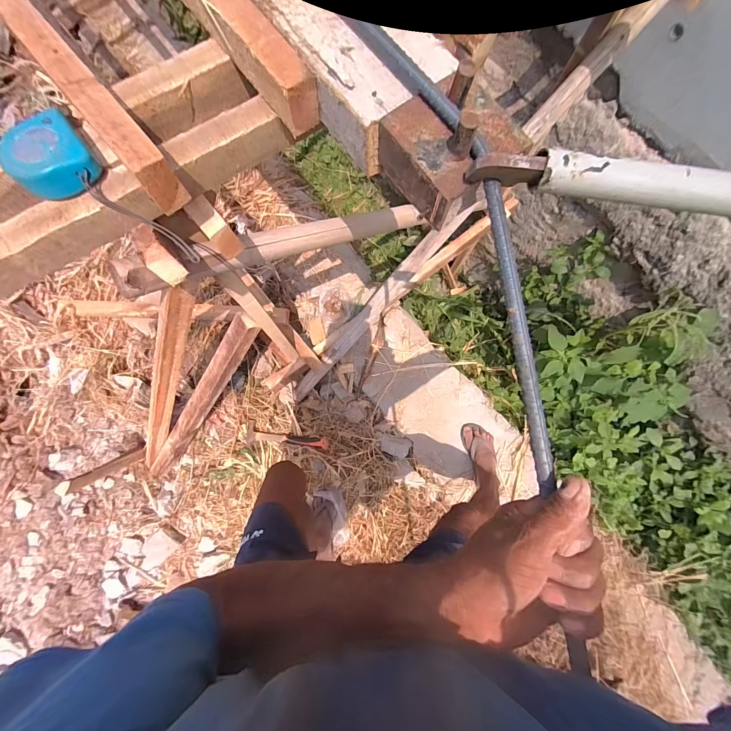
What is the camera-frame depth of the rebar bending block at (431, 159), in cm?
30.1
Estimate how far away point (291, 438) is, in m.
1.21
